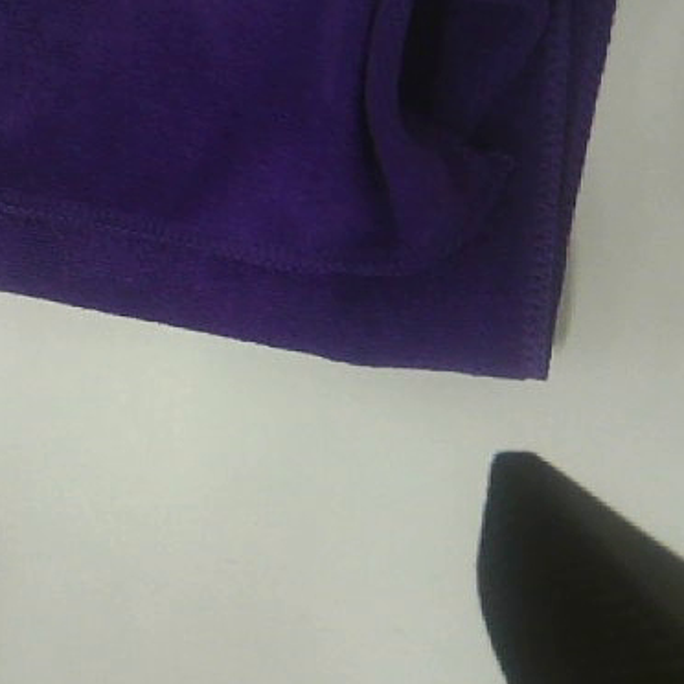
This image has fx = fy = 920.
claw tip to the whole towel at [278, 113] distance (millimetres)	119
